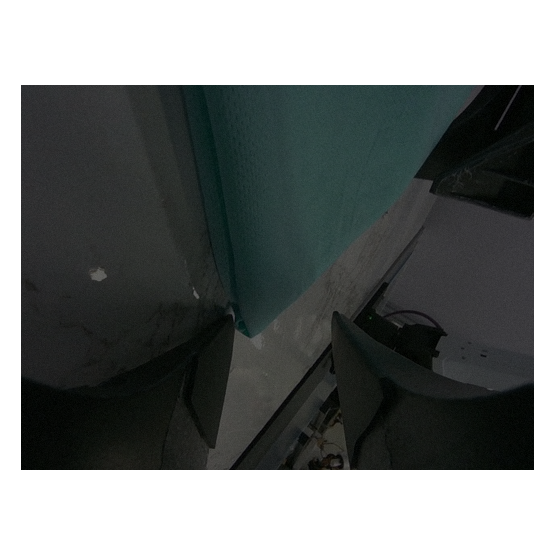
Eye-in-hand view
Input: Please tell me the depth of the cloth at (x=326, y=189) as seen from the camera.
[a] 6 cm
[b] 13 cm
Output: b
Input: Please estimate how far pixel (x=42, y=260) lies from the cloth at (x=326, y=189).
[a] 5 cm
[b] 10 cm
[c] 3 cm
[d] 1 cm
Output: b
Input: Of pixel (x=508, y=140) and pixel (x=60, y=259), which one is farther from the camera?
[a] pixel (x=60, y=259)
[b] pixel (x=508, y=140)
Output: b
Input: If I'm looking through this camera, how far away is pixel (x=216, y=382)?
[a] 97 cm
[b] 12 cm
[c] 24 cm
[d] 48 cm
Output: b
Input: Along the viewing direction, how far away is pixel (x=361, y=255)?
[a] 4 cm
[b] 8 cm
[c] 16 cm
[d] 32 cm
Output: d
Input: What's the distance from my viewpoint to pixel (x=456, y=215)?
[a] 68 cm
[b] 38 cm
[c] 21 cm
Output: a
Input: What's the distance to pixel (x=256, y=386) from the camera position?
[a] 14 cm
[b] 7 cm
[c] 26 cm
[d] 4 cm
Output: c
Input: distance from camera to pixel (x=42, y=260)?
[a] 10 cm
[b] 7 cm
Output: b
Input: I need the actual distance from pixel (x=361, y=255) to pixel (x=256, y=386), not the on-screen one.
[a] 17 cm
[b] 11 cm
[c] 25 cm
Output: a
